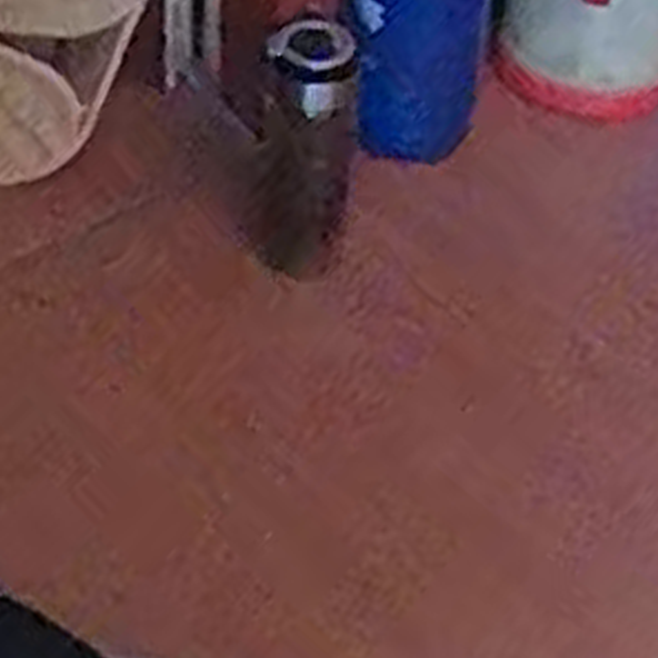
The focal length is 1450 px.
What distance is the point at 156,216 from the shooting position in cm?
115.5

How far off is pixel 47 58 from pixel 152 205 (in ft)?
0.541

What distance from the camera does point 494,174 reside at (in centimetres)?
118.5

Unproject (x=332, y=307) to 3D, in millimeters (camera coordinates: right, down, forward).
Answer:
(3, -17, 1113)

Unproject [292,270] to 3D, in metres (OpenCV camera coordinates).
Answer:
(-0.028, -0.046, 1.117)

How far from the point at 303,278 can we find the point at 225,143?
123 millimetres

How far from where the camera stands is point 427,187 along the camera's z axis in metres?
1.081

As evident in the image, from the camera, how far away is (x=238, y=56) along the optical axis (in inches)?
42.99

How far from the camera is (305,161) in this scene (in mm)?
1093

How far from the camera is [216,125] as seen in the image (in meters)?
1.124

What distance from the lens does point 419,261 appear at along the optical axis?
1.089 metres

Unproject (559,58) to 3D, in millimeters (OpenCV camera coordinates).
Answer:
(182, -213, 1132)

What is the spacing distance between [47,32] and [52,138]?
8.0 centimetres

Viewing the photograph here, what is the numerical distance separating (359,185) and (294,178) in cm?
5.2

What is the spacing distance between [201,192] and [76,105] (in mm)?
138

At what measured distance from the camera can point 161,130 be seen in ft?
3.743

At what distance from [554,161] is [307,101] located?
0.953 ft

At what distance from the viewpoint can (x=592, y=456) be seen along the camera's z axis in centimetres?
114.7
